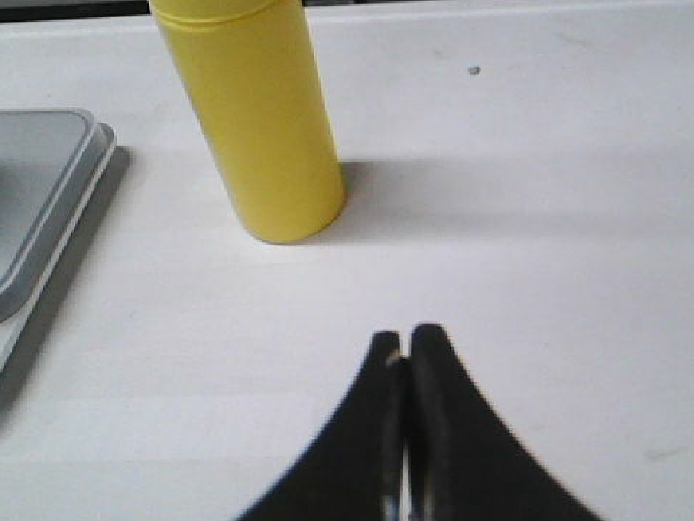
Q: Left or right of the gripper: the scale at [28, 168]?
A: Left
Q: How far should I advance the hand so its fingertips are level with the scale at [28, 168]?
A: 281 millimeters
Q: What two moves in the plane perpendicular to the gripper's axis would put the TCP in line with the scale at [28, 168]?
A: Left 218 millimeters and down 60 millimeters
